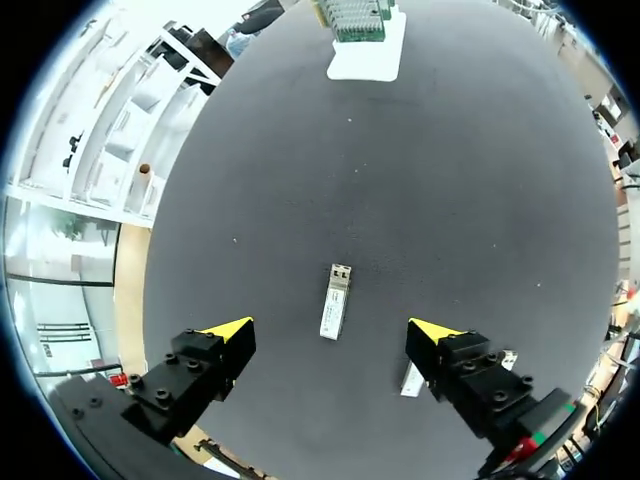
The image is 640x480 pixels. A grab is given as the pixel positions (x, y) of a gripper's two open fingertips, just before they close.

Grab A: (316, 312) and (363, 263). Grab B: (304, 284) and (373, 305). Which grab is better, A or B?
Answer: B

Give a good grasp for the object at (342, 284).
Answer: [[314, 296], [360, 307]]

